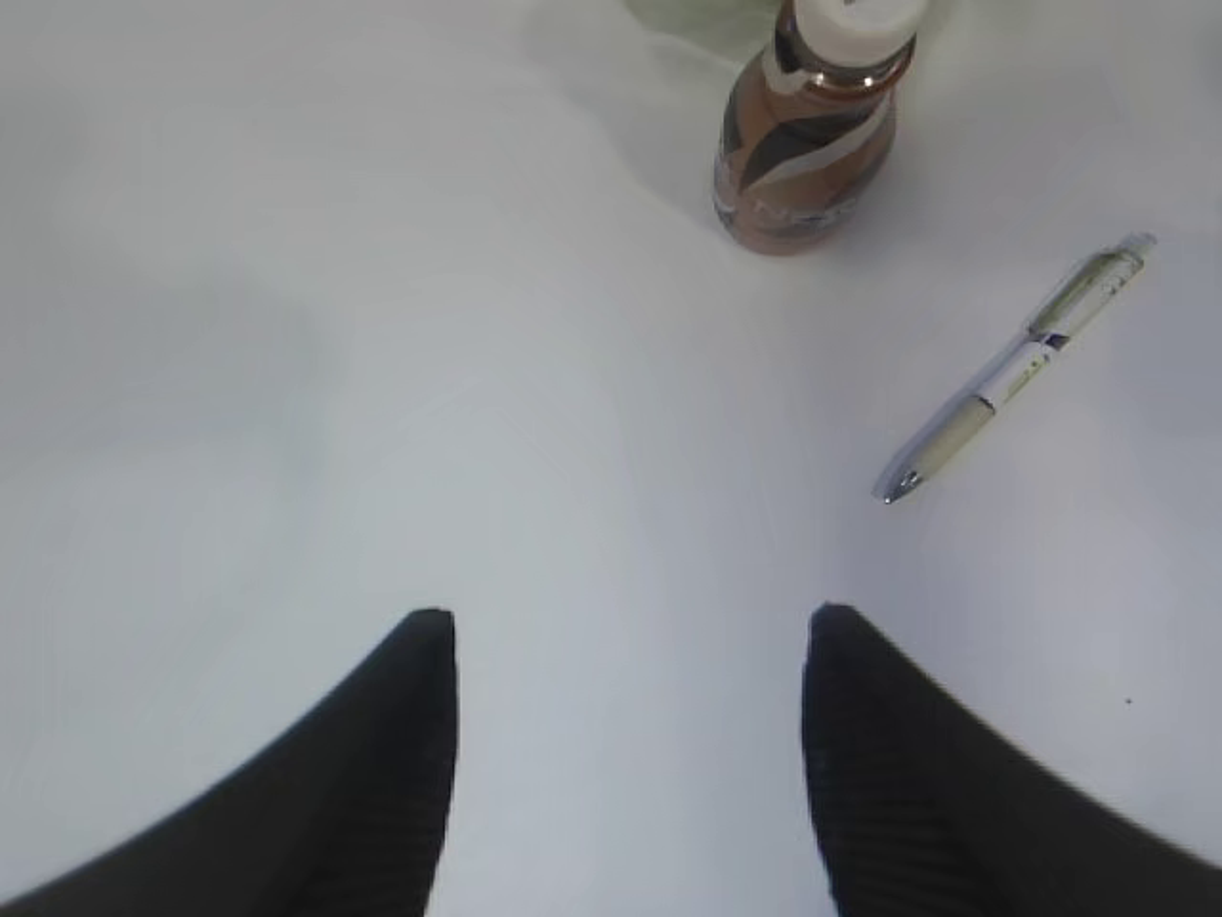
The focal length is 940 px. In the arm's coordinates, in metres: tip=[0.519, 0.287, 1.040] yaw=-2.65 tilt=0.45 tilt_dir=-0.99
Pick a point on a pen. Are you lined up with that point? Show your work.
Pen: at (1104, 272)
Spot straight below the gripper: (647, 557)
Gap right in the image ≈ 0.179 m
Gap up in the image ≈ 0.114 m
Image right, in the arm's axes = (cos(yaw), sin(yaw)) = (cos(-2.65), sin(-2.65)) = (-0.882, -0.472)
Image up, in the arm's axes = (-sin(yaw), cos(yaw)) = (0.472, -0.882)
Move = gap right × image right + gap up × image up = 0.179 × (-0.882, -0.472) + 0.114 × (0.472, -0.882) = (-0.104, -0.185) m
New position = tip + move = (0.519, 0.287) + (-0.104, -0.185) = (0.415, 0.102) m
Length of the move = √((-0.104)² + (-0.185)²) = 0.212 m
Lined up (within 0.02 m)? 0.212 ≥ 0.02, so no
